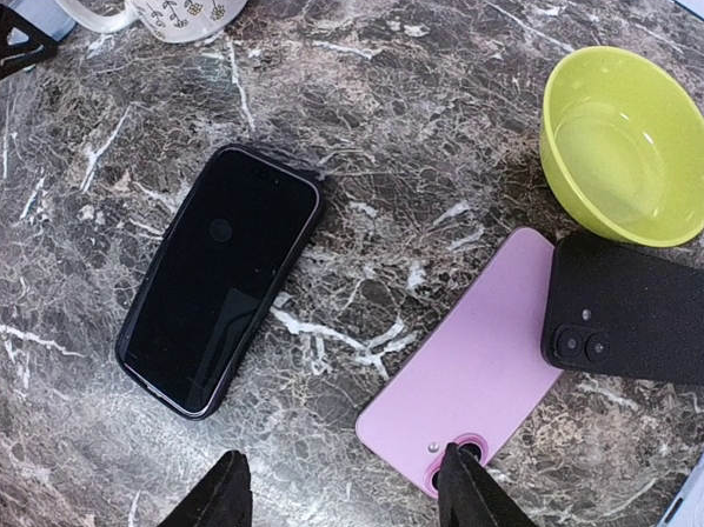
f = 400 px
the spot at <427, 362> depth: 0.199 m
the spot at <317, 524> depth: 0.196 m
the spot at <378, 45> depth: 0.237 m
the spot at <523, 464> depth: 0.192 m
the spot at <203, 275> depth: 0.212 m
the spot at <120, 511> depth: 0.205 m
